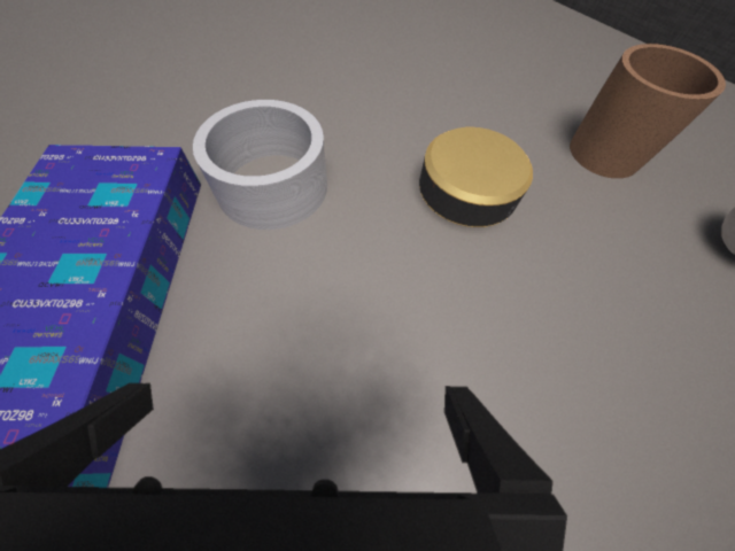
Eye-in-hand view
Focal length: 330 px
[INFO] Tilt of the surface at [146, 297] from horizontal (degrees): 90 deg
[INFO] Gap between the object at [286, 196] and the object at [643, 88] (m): 0.230 m
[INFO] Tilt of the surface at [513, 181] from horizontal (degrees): 0 deg
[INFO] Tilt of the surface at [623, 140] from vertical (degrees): 3 deg
